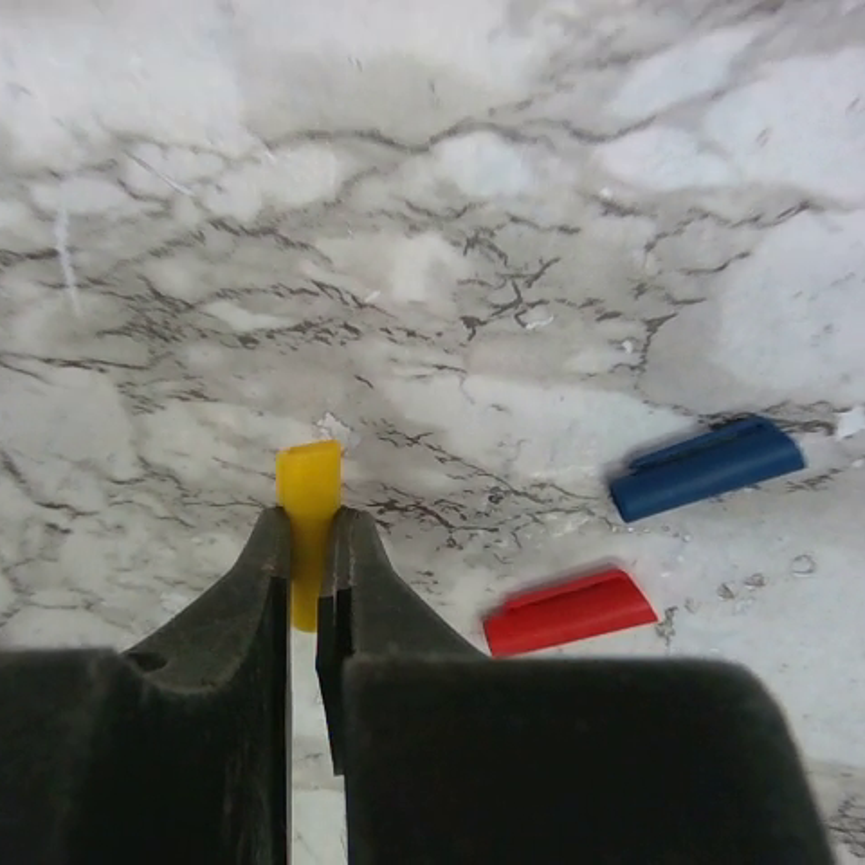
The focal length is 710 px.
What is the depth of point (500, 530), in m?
0.18
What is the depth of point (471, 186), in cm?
16.0
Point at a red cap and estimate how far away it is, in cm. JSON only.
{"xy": [593, 604], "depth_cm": 17.5}
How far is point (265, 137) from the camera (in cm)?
16.2
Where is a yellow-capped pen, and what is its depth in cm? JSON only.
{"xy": [305, 469], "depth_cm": 13.8}
